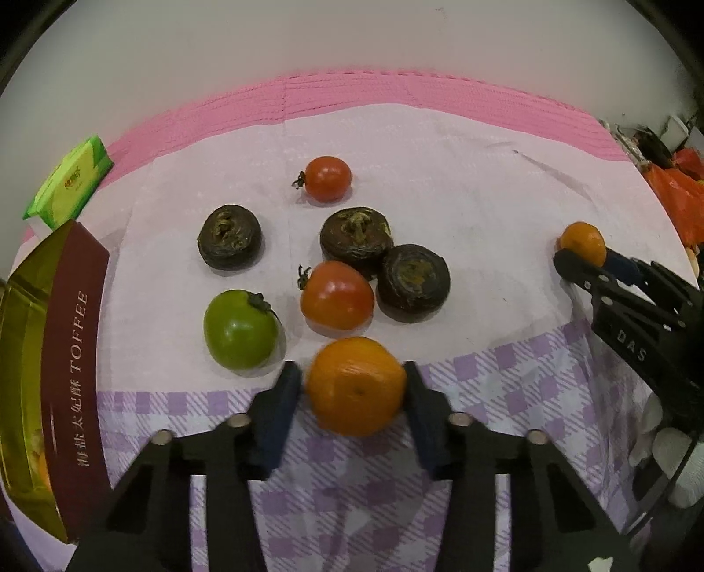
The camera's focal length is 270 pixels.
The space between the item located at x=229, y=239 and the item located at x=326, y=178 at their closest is 3.6 cm.
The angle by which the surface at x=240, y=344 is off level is 43°.
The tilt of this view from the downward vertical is 27°.
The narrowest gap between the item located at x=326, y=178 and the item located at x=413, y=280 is 5.9 cm.
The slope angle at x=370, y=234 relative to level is 11°.
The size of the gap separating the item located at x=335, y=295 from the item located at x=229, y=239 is 3.7 cm.
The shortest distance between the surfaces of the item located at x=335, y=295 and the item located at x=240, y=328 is 1.2 cm.
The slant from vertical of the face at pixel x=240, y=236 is 58°.
